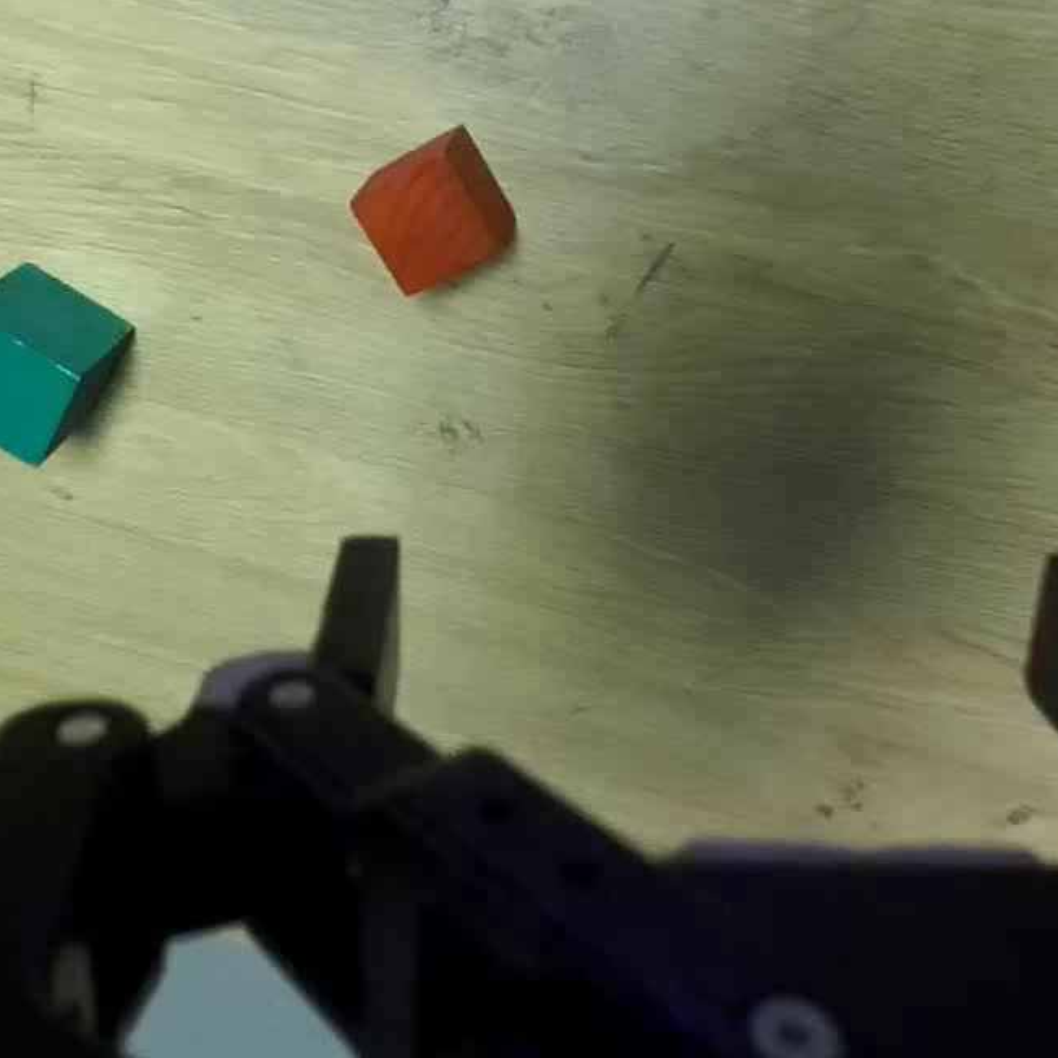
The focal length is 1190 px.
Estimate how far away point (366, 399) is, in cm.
48.2
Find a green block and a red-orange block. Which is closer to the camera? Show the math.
Green block: pixel (33, 347), depth ~ 44.3 cm
Red-orange block: pixel (430, 201), depth ~ 39.8 cm
Depths: 39.8 < 44.3
Answer: red-orange block
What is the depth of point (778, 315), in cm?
43.5
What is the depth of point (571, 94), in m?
0.408
